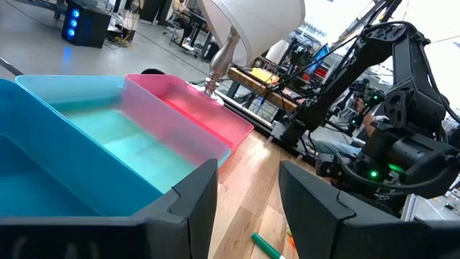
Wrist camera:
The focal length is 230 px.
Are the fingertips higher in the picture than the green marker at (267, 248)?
yes

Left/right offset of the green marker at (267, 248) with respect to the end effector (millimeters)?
right: 40mm

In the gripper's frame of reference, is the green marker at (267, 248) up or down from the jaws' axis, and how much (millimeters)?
down: 206mm

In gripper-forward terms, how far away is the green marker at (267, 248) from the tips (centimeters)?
15.0cm

